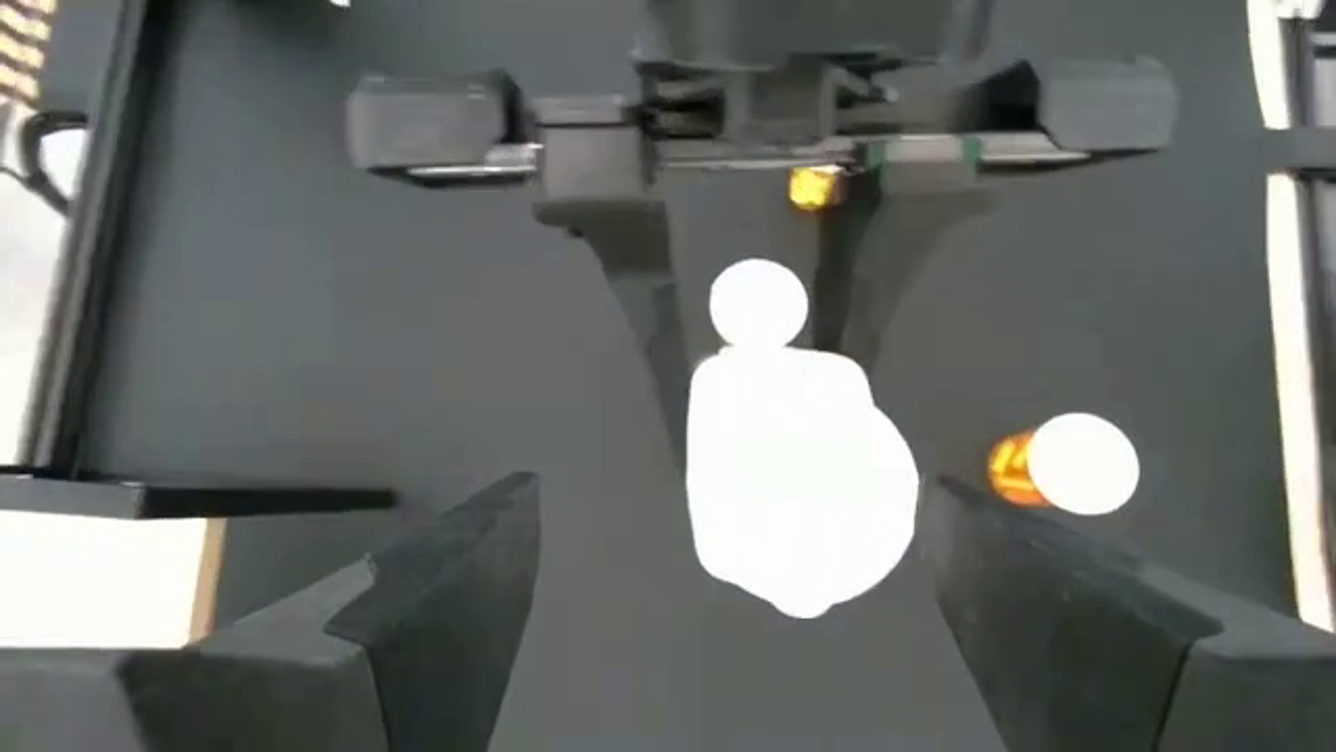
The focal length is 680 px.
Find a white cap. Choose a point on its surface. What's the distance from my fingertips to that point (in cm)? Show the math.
Where the fingertips would meet: pixel (736, 501), depth ~ 11.0 cm
White cap: pixel (1082, 452), depth ~ 31.1 cm
Forward = object depth - fingertip depth = 31.1 - 11.0 = 20.1 cm
Right of the fingertips ~ 17.9 cm
Down from the fingertips ~ 1.3 cm
Total distance = sqrt(forward**2 + right**2 + down**2) = sqrt(20.1**2 + 17.9**2 + 1.3**2) = 26.9 cm
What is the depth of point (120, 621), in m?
0.24
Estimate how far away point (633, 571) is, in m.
0.38
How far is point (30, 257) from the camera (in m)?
0.43
